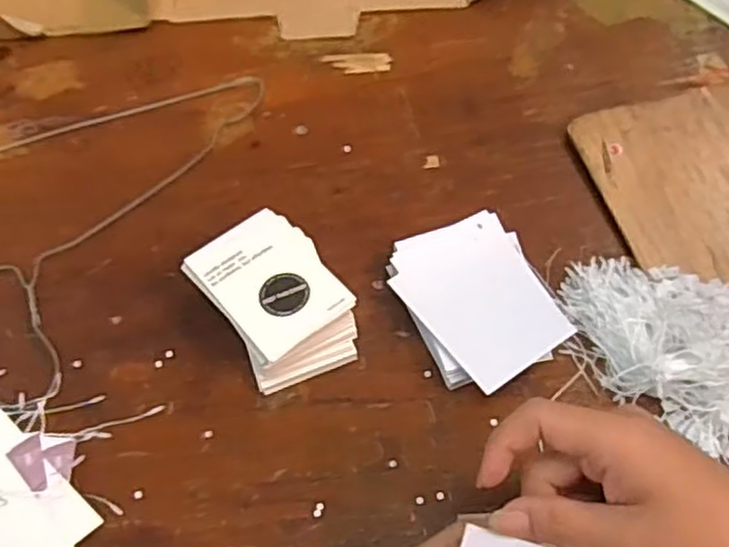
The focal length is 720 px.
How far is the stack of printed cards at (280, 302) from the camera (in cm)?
44.5
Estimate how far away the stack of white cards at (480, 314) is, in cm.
45.7
